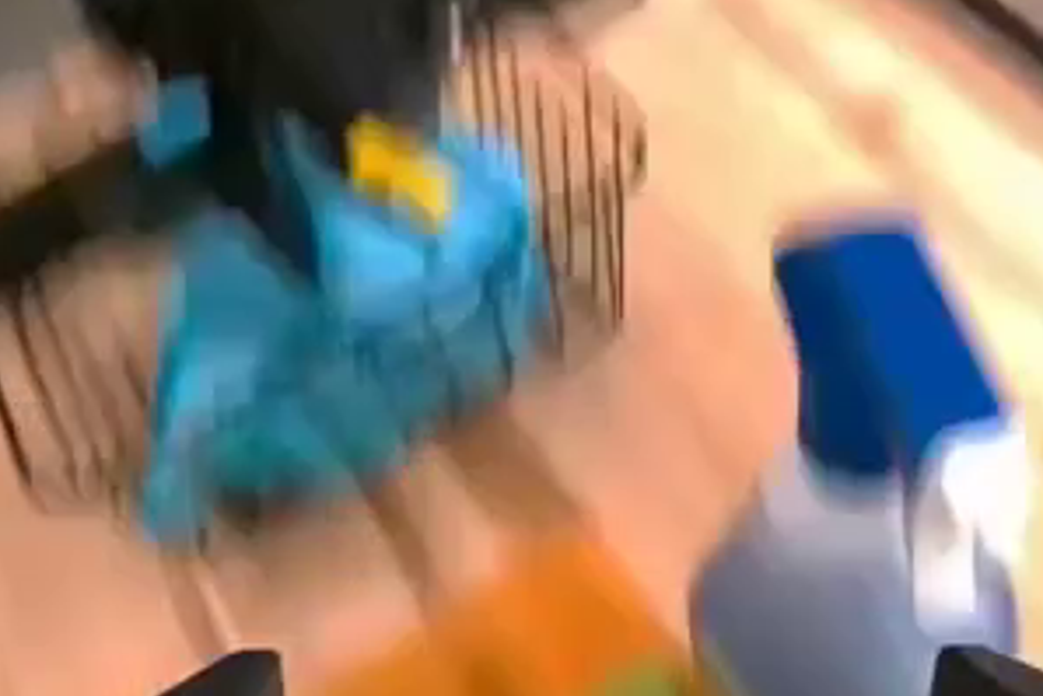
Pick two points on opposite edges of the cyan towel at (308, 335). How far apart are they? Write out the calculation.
Actual size ≈ 17.3 cm
Opposite edges: (162, 329), (529, 345)
Size in the image = √((529 − 162)² + (345 − 329)²) = 367 px
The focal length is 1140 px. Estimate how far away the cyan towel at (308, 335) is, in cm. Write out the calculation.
Distance = focal length × actual size ÷ size in the image = 1140 × 17.3 ÷ 367 = 53.7 cm
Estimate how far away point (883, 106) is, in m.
0.608
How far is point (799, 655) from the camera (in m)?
0.333
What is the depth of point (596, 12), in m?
0.694
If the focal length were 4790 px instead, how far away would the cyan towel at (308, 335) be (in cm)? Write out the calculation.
Distance = focal length × actual size ÷ size in the image = 4790 × 17.3 ÷ 367 = 225.8 cm
